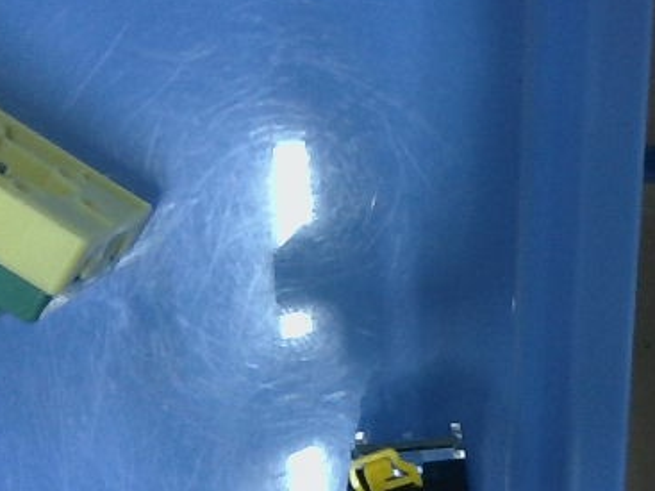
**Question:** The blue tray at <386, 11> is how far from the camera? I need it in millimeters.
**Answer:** 208

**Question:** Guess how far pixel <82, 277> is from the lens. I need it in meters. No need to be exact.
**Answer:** 0.20

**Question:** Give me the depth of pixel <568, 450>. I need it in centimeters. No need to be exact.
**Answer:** 20

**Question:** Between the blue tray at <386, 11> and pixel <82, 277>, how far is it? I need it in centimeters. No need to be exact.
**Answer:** 10

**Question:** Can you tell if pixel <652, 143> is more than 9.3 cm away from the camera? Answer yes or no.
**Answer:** Yes

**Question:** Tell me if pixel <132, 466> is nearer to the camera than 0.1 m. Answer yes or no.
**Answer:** No

